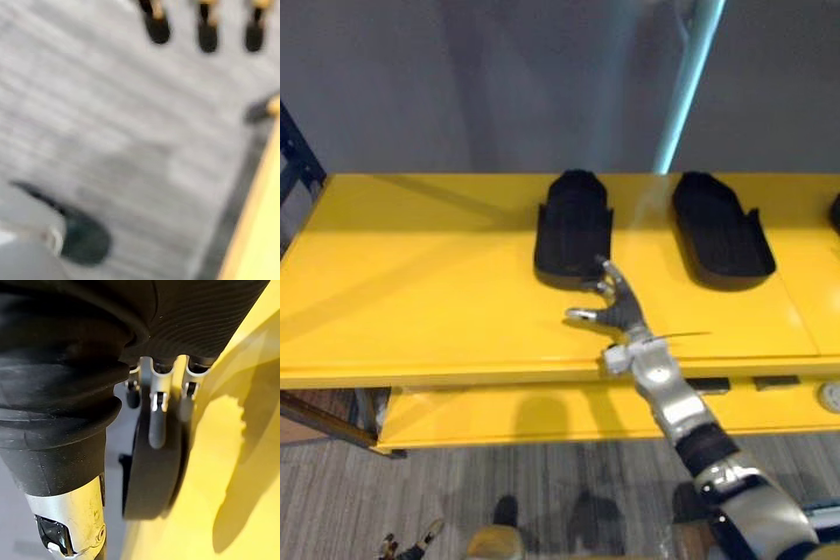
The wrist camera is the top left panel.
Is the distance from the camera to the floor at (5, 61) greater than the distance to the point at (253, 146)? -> no
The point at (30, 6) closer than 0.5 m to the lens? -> no
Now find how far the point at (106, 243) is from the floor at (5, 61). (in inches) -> 13.9 in
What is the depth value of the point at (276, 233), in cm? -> 44.2 cm
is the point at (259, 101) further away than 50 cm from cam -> yes
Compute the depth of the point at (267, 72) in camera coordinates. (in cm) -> 73.7 cm
